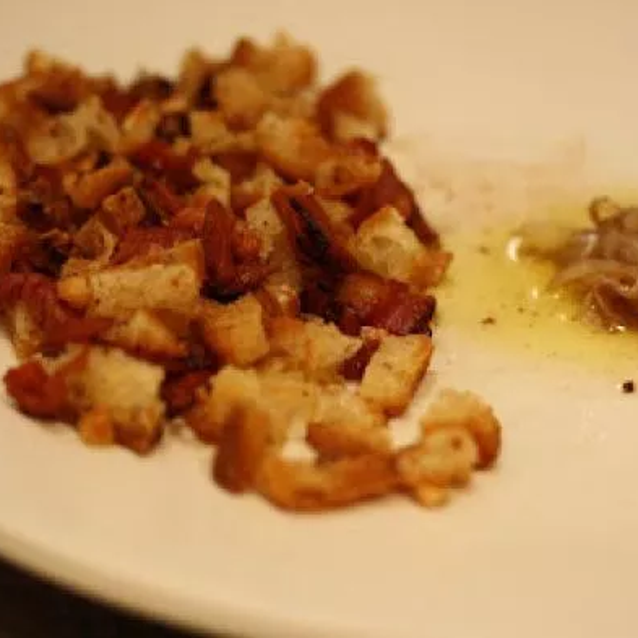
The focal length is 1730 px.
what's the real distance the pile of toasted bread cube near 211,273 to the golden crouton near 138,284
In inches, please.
Approx. 0.7 in.
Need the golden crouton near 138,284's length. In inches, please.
Approx. 0.9 in.
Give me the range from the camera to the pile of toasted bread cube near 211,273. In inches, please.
Approx. 11.4 in.
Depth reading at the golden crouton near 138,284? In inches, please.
Approx. 10.9 in.
